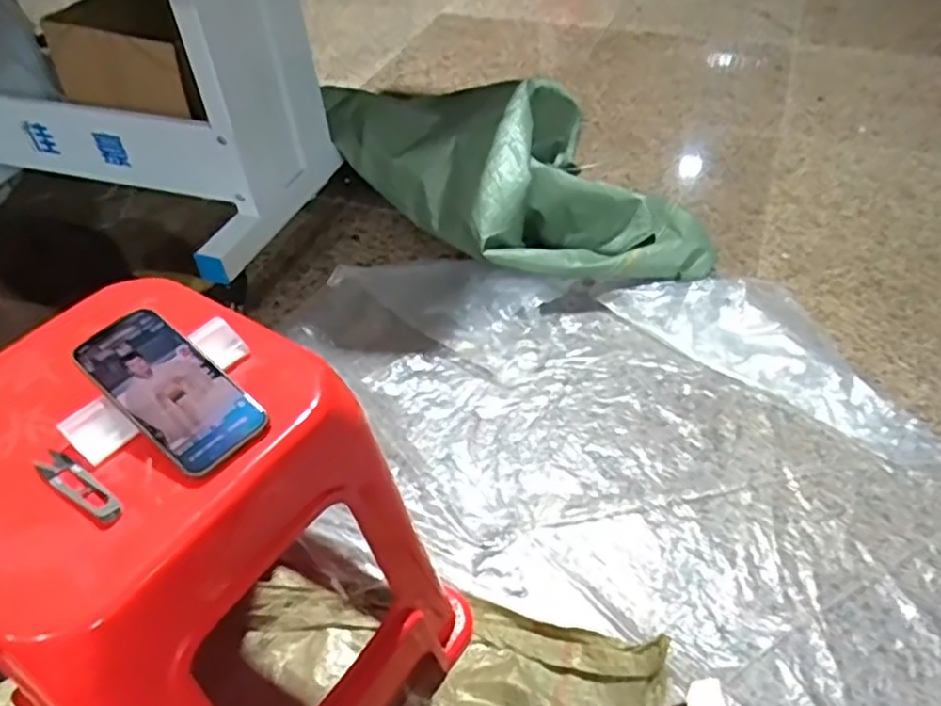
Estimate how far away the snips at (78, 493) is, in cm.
52.0
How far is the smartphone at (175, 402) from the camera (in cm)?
55.6
